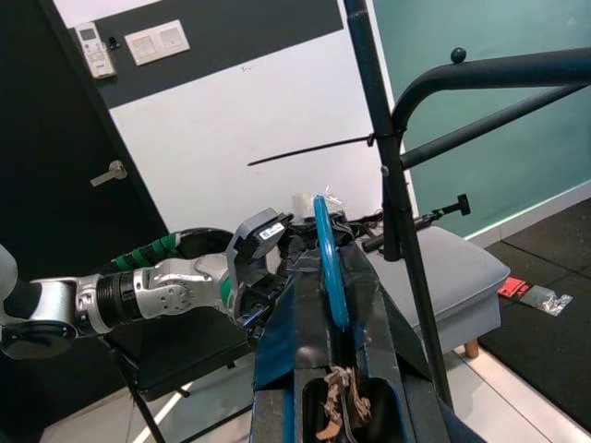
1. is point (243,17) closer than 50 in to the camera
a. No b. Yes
b
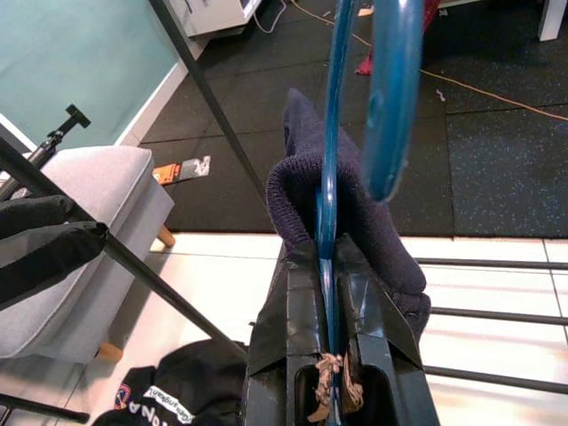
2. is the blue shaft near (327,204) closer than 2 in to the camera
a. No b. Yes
a
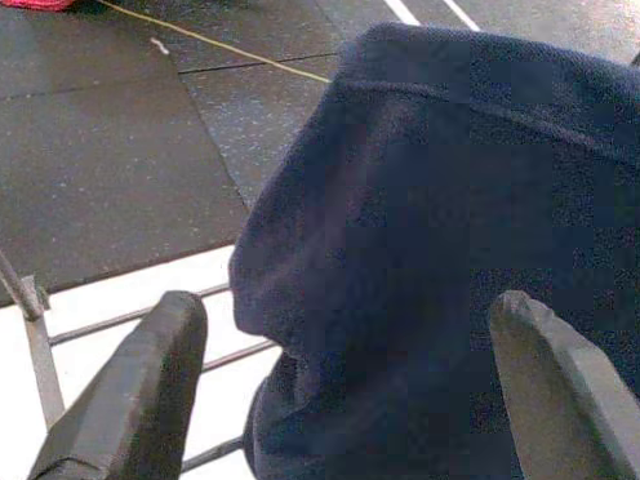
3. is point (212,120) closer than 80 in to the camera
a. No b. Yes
b
